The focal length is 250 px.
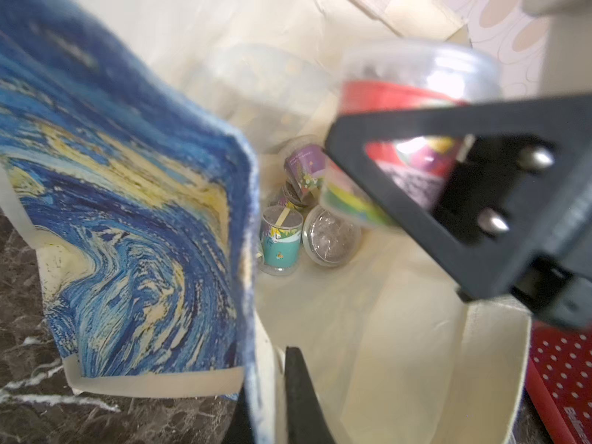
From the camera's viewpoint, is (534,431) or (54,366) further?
(534,431)

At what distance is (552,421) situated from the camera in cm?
43.7

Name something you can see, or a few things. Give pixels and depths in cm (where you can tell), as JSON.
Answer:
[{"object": "teal-labelled jar", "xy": [282, 245]}, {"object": "red-labelled jar", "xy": [410, 88], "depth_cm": 9.4}]

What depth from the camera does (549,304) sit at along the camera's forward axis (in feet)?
0.306

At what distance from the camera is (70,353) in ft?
0.648

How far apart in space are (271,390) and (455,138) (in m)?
0.095

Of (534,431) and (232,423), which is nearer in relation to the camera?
(232,423)

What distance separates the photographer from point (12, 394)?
187 millimetres

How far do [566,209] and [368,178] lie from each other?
58 millimetres

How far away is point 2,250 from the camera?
0.226 meters

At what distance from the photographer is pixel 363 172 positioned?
0.324ft

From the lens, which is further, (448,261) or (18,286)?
(18,286)

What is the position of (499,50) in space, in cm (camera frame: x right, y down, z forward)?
(40.6, -32.5, 53.9)

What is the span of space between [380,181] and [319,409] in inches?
2.90

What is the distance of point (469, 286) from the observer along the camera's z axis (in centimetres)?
9.5

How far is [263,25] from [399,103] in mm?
94

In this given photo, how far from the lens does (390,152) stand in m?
0.095

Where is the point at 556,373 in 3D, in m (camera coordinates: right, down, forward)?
(0.422, 0.232, 0.445)
